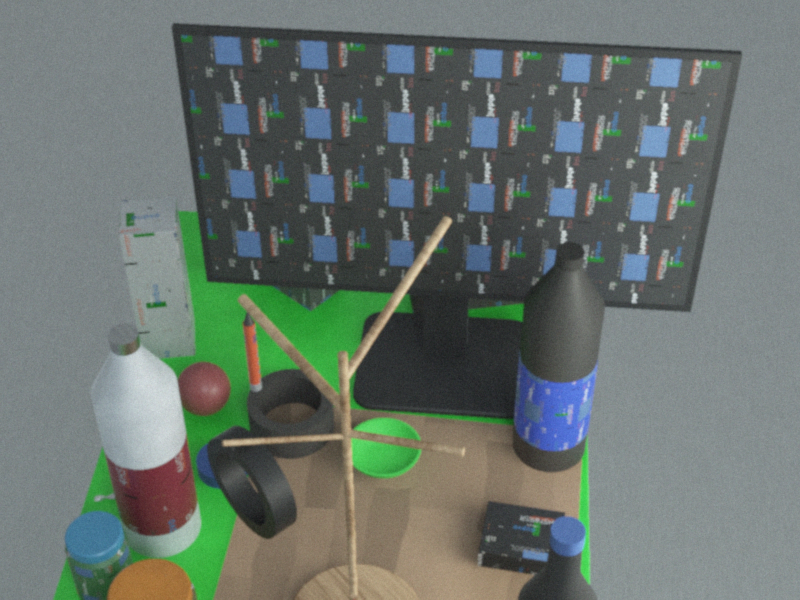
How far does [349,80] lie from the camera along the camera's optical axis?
1438mm

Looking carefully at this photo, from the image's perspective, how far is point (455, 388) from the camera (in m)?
1.691

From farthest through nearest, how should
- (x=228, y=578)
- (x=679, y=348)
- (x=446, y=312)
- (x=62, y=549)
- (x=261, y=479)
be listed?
(x=679, y=348), (x=62, y=549), (x=446, y=312), (x=228, y=578), (x=261, y=479)

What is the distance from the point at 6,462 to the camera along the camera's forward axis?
2540mm

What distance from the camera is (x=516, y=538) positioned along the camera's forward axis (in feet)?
4.919

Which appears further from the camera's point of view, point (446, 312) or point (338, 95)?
point (446, 312)

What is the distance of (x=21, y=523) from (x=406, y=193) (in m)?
1.248

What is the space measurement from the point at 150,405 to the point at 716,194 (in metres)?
2.029

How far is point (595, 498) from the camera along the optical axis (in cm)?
247.3

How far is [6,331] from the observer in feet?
9.159

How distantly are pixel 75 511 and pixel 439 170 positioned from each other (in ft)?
4.116

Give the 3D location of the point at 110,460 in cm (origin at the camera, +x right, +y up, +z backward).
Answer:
(-30.4, -16.9, -142.3)

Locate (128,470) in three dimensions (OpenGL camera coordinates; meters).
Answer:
(-0.284, -0.178, -1.416)

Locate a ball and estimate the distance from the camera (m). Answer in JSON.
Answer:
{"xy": [203, 388], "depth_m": 1.627}

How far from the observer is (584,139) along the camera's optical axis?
146.2 cm

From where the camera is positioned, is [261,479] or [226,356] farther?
[226,356]

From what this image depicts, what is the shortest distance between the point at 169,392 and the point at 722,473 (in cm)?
142.8

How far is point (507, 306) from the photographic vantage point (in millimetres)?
1811

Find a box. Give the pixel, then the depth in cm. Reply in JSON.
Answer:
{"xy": [158, 275], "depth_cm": 164.5}
